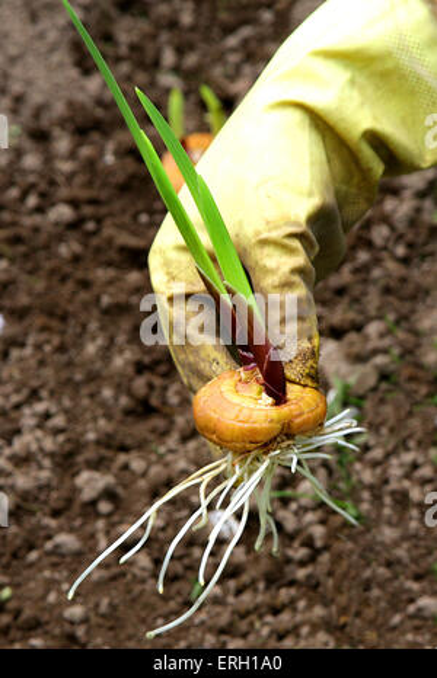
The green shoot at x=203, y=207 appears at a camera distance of 49 centimeters.
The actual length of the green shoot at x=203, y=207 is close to 10 centimeters.
